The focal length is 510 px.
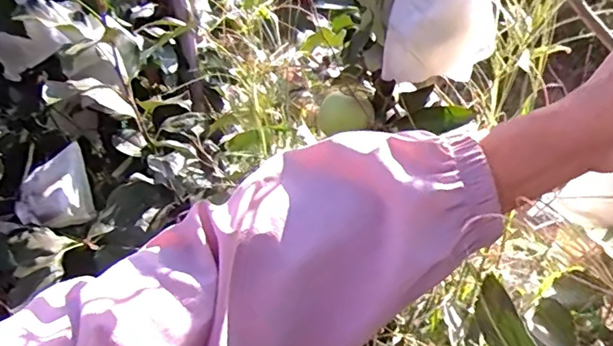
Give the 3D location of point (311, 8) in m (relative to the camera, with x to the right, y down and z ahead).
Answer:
(0.010, -0.347, 1.083)

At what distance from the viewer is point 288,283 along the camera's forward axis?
285 mm

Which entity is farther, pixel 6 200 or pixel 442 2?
pixel 6 200

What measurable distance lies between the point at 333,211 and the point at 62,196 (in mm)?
586

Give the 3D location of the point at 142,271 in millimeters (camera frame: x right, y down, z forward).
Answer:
(-88, 52, 273)

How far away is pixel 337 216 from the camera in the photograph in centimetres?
28.5

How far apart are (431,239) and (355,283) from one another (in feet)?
0.159

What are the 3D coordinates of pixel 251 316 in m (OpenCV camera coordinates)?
(-0.031, 0.079, 0.283)

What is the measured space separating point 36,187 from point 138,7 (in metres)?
0.312

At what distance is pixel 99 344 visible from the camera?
0.229m

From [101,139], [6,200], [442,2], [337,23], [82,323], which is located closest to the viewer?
[82,323]

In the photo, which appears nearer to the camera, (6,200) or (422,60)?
(422,60)

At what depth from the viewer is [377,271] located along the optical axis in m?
0.282

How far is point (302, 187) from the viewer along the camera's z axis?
29.8cm

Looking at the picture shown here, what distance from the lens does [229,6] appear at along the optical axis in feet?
3.418

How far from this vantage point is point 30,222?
73.0 cm

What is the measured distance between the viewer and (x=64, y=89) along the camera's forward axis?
0.535m

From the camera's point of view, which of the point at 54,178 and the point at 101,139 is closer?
the point at 54,178

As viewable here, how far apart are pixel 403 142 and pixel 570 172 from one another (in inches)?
3.96

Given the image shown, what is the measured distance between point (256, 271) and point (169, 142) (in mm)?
552

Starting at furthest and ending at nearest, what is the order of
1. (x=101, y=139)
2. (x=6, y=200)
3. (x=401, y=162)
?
(x=101, y=139) → (x=6, y=200) → (x=401, y=162)

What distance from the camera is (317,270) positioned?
28.4 cm

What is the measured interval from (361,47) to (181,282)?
1.076 feet
